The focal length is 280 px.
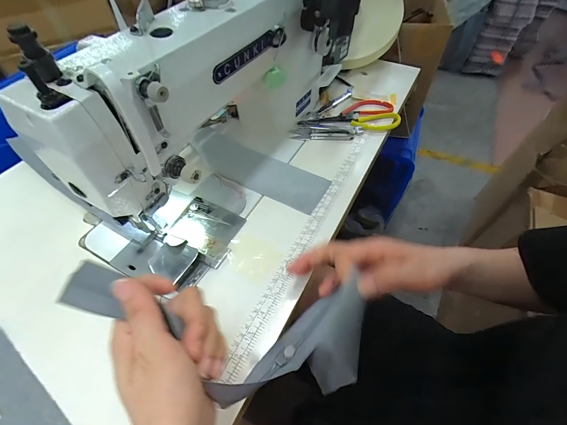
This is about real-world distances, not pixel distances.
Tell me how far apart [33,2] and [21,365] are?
5.534ft

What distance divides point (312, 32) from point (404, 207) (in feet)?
3.426

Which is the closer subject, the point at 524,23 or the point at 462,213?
the point at 462,213

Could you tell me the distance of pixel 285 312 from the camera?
0.328 meters

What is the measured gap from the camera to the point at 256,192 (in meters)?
0.438

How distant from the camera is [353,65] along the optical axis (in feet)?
1.997

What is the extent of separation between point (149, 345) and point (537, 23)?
251.0cm

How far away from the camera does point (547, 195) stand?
0.685m

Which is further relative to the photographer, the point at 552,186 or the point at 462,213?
the point at 462,213

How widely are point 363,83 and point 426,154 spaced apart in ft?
3.148

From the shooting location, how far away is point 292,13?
0.374 metres

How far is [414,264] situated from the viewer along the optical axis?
0.275 metres

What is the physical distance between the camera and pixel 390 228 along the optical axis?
128.6 cm

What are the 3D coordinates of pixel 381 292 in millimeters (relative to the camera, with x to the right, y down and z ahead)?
(91, 74, 262)

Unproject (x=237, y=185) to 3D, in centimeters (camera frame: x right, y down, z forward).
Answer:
(-7.2, -4.1, 43.9)

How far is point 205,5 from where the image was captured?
304 millimetres

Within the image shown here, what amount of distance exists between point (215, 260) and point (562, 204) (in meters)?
0.805

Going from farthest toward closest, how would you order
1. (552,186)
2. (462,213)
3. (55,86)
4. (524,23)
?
(524,23)
(462,213)
(552,186)
(55,86)

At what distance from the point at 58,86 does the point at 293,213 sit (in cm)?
29.0

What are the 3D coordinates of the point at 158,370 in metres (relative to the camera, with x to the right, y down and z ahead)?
(-0.076, 0.096, 0.170)

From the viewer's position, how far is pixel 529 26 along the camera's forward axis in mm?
1682

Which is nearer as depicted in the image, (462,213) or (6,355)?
(6,355)

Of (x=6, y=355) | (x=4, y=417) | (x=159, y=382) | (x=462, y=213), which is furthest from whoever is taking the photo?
(x=462, y=213)
